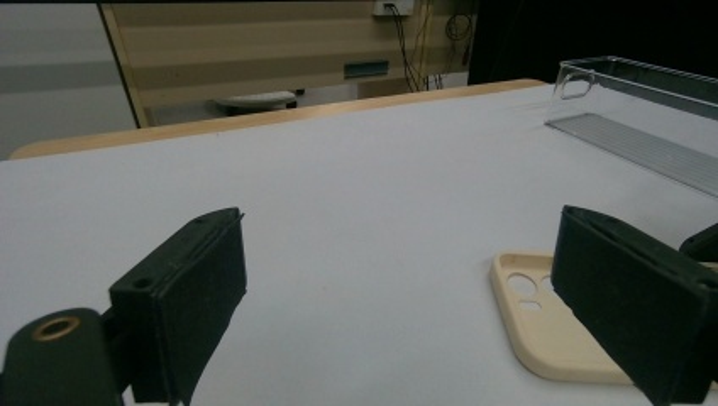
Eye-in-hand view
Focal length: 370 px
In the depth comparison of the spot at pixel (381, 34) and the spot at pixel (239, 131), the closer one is the spot at pixel (239, 131).
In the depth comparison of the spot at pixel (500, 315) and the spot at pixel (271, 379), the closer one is the spot at pixel (271, 379).
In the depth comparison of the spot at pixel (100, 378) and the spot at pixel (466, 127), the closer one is the spot at pixel (100, 378).
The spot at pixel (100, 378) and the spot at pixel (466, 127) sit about 17.1 inches from each other.
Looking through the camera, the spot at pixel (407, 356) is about 7.1 inches away.
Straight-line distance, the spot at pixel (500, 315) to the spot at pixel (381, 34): 60.0 inches.
